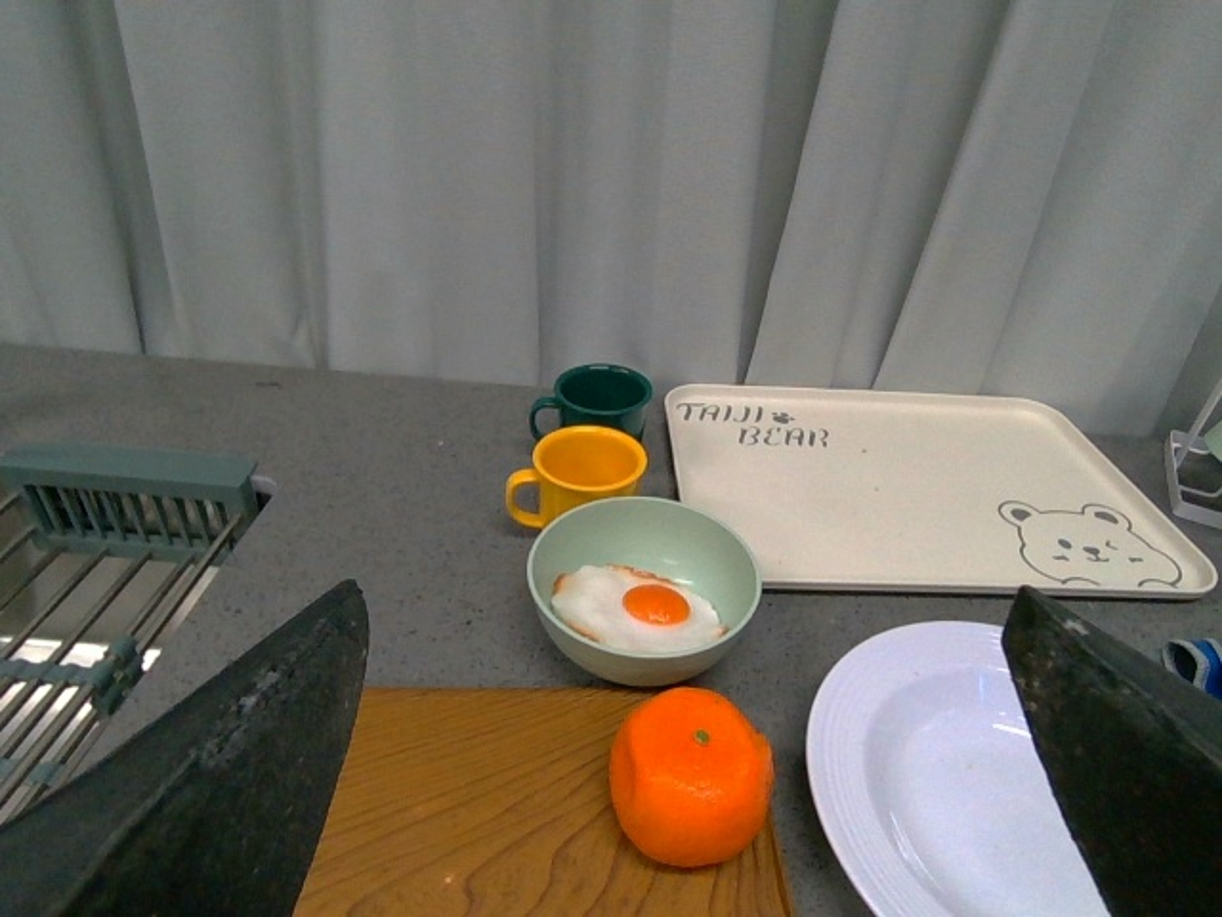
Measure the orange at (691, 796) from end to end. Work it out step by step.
Actual size ≈ 7.3 cm
Edge pixels: (691, 688), (691, 866)
Size in pixels = 866 - 688 = 178 px
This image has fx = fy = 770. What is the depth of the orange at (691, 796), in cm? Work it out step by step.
Depth = focal length × actual size / size in pixels = 770 × 7.3 / 178 = 31.6 cm
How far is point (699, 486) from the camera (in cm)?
60.2
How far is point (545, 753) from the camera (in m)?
0.380
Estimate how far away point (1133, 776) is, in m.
0.077
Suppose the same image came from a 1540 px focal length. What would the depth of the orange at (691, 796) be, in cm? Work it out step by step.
Depth = focal length × actual size / size in pixels = 1540 × 7.3 / 178 = 63.2 cm
